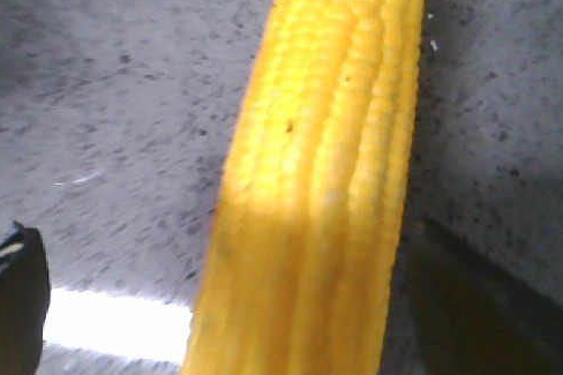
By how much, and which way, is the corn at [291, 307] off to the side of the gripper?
Right: 16 mm
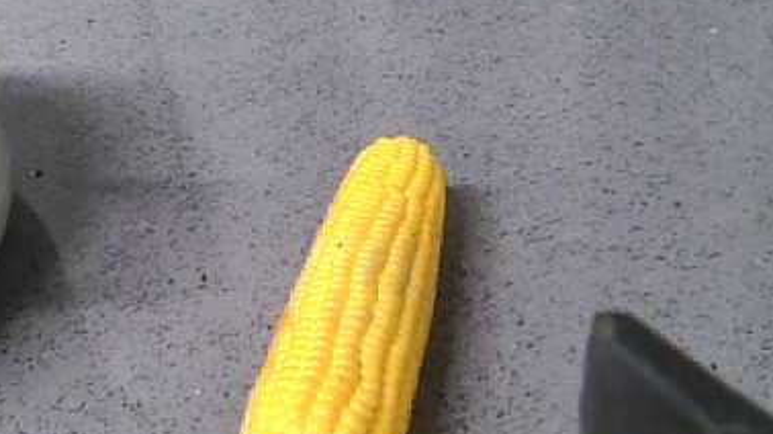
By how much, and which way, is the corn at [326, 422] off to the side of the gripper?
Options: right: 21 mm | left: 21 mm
right: 21 mm
